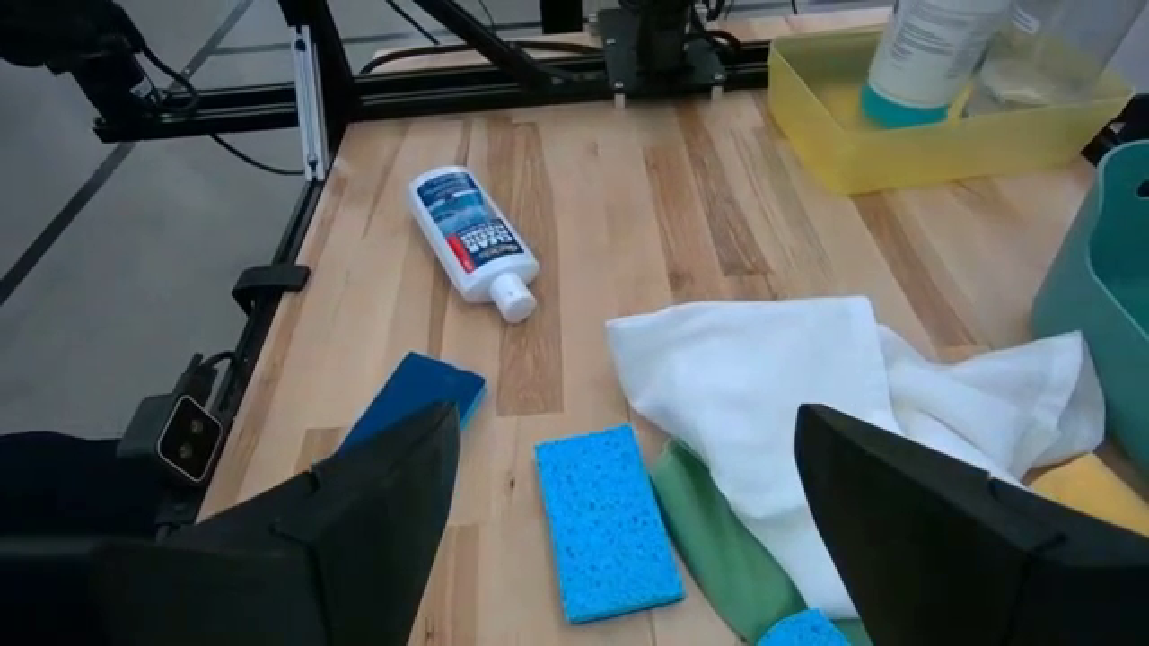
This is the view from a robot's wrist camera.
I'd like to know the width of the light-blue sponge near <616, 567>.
6.1 cm
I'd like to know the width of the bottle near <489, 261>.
6.3 cm
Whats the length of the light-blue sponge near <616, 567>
10.3 cm
